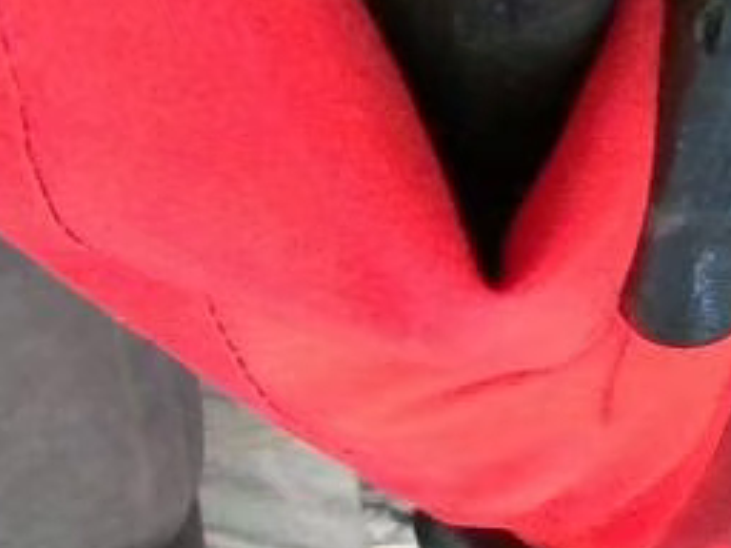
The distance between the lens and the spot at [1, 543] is 59cm.
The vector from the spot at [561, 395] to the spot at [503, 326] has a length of 4cm.
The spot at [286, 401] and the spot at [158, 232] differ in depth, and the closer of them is the spot at [158, 232].
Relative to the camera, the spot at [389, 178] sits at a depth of 6cm.
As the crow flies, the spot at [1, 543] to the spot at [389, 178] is 57cm.
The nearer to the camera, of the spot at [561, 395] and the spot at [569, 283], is the spot at [569, 283].
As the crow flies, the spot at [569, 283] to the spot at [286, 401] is 4cm.
